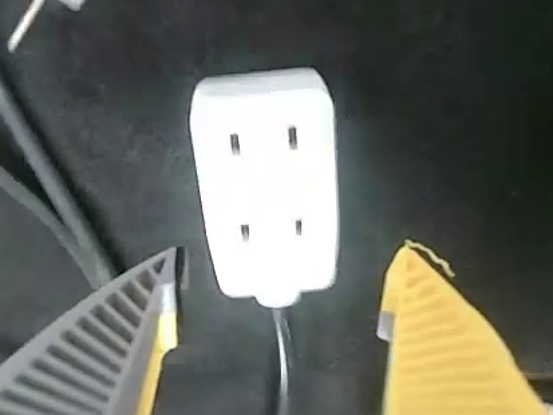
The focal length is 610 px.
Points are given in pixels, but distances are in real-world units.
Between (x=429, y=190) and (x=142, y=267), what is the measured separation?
80 mm

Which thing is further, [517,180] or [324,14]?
[517,180]

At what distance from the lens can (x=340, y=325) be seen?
7.17 inches

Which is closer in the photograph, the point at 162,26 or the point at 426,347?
the point at 426,347

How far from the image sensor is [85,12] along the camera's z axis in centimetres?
13.3

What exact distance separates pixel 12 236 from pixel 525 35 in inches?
5.42

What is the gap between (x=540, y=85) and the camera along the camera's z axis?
5.91 inches

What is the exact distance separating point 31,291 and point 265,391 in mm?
77

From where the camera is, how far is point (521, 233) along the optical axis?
6.70 inches

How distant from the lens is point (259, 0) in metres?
0.135

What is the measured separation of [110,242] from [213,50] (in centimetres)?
6.1

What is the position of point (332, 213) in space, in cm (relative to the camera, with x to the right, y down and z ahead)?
(1.3, 0.1, 14.3)

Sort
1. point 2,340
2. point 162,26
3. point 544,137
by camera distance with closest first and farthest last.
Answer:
point 162,26, point 544,137, point 2,340

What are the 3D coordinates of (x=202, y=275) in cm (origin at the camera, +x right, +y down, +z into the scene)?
(-2.1, 1.9, 17.1)

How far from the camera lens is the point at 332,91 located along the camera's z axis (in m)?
0.147

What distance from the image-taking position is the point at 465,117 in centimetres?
15.3

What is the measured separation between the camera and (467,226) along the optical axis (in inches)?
6.62

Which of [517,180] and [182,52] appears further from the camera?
[517,180]

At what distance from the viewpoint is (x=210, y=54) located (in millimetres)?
140

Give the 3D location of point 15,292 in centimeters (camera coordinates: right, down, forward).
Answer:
(-7.5, 2.4, 17.0)

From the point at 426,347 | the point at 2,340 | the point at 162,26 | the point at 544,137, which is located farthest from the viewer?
the point at 2,340
